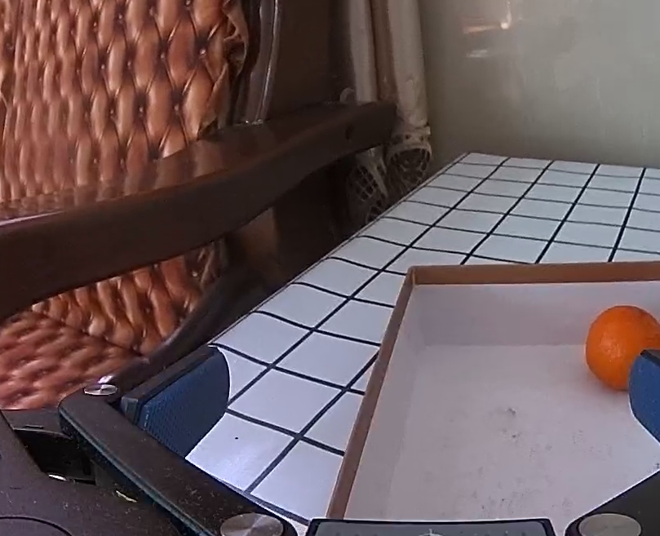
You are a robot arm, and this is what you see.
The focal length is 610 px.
Prompt: Estimate the true distance between the surface at <201, 182> and the surface at <501, 59>. (in cm) Roughly is fine. Use a full sentence.
Response: The distance from the surface at <201, 182> to the surface at <501, 59> is 38 cm.

Prompt: the depth at the surface at <587, 26>, in cm? Roughly is fine. Use a full sentence.
Response: The z-distance from the camera to the surface at <587, 26> is 56 cm.

Prompt: Quick check: how far is the surface at <551, 414> from the surface at <587, 26>, in cm? Roughly is fine. Use a full sentence.
Response: A straight line from the surface at <551, 414> to the surface at <587, 26> would be 47 cm long.

Prompt: How far does the camera sit from the surface at <318, 100>, in cm? Roughly is fine. Use a full sentence.
Response: The z-distance from the camera to the surface at <318, 100> is 62 cm.

Prompt: Distance of the surface at <374, 386> from the lens, in cm? Roughly is fine. Use a full sentence.
Response: The camera is separated from the surface at <374, 386> by 23 cm.

Prompt: distance from the surface at <435, 277> to the surface at <318, 100>, in cm? Roughly is fine. Use a full sentence.
Response: In the real scene, the surface at <435, 277> and the surface at <318, 100> are separated by 37 cm, point to point.

Prompt: what depth is the surface at <435, 277> at
(in cm) Roughly is fine. Use a full sentence.
Response: From the lens, the surface at <435, 277> is about 30 cm away.

Prompt: Which is the more distant of the surface at <201, 182> and the surface at <501, 59>? Use a full sentence.
Response: Comparing the surface at <501, 59> and the surface at <201, 182>, the more distant object is the surface at <501, 59>.

